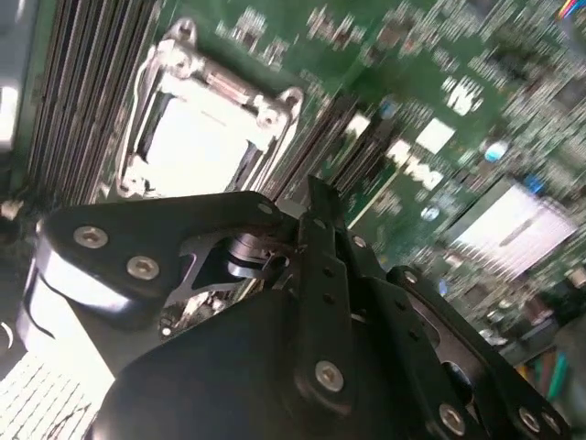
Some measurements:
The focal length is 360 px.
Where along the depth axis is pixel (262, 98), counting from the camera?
Roughly 16.8 cm

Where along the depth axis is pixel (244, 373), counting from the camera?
Roughly 6.6 cm

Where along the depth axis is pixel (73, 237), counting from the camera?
Roughly 7.3 cm

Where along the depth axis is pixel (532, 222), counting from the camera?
Roughly 17.8 cm

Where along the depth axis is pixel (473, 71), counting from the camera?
Roughly 15.7 cm

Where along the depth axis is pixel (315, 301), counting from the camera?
Roughly 8.3 cm

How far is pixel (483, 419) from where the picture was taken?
Roughly 8.8 cm

